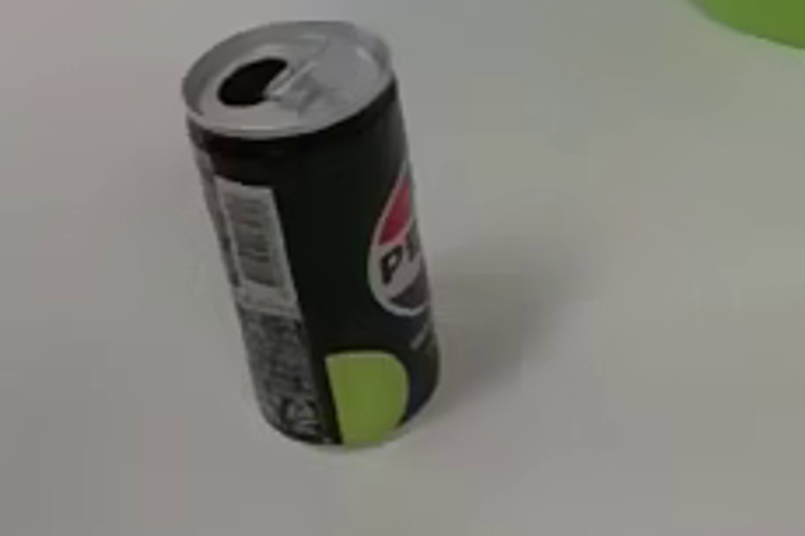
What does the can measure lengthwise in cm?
11.2 centimetres

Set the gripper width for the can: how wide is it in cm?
4.8 centimetres

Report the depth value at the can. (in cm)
31.9 centimetres

